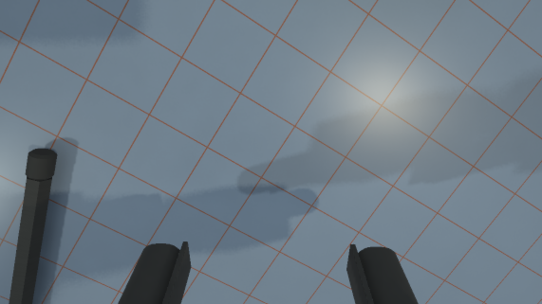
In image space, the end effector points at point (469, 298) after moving down.
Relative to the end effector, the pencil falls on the left.
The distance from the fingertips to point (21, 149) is one hundred millimetres.
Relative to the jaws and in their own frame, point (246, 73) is nine millimetres left, forty-nine millimetres up and forty-one millimetres forward.
